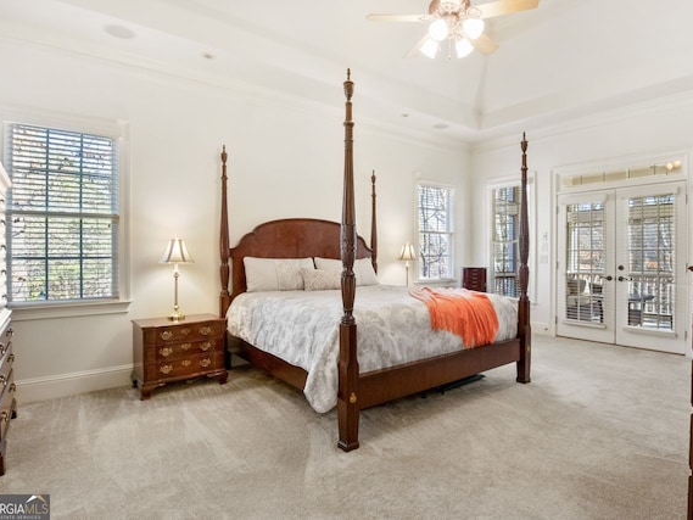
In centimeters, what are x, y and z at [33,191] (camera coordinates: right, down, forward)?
(-257, -56, 352)

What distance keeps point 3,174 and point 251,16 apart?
2.42 m

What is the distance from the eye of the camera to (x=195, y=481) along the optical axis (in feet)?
7.27

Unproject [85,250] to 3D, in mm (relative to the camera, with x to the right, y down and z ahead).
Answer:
(-2303, -87, 3765)

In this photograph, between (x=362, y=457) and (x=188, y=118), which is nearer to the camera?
(x=362, y=457)

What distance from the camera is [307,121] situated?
5054 mm

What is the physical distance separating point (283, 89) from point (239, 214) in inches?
58.5

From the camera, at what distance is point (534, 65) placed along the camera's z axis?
525 centimetres

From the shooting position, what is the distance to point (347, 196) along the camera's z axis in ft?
8.75

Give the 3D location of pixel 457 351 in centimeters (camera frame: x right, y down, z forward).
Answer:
(88, 72, 323)

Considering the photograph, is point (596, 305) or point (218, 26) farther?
point (596, 305)

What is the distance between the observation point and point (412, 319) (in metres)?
2.96

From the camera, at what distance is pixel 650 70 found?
4441mm

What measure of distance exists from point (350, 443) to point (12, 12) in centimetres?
399

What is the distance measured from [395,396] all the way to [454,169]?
188 inches

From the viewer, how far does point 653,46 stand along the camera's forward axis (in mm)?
4353

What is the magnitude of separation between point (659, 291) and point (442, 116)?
11.4 ft

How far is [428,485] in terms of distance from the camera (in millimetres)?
2118

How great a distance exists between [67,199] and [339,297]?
8.15ft

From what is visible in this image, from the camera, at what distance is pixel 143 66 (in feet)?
12.9

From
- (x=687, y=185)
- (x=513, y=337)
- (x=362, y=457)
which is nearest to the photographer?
(x=362, y=457)

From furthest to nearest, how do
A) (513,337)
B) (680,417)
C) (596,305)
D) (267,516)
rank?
(596,305), (513,337), (680,417), (267,516)
